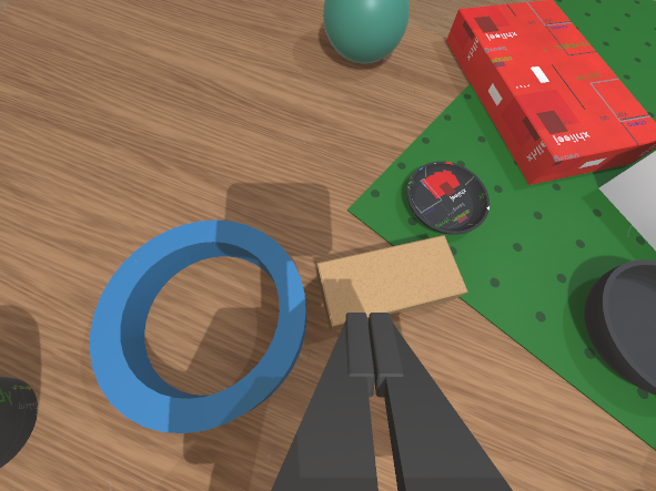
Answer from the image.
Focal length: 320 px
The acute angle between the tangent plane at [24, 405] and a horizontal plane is 84 deg.
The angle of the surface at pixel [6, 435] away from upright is 5 deg.
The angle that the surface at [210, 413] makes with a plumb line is 90 deg.
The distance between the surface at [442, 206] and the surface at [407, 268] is 6 centimeters.
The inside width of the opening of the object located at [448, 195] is 5 centimeters.
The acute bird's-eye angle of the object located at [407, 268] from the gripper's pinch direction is 14 deg.
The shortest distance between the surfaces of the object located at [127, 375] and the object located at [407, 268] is 1 centimeter.
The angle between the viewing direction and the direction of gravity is 21 deg.
